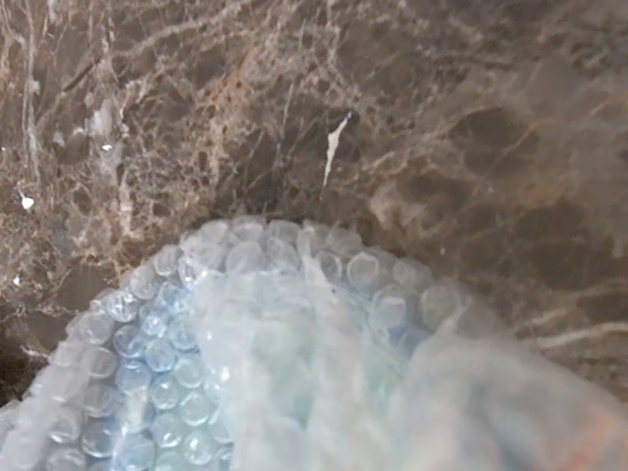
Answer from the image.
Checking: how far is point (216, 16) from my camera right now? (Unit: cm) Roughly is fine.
16 cm
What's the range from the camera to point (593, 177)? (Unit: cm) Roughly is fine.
11 cm
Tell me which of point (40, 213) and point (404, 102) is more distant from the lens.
point (40, 213)
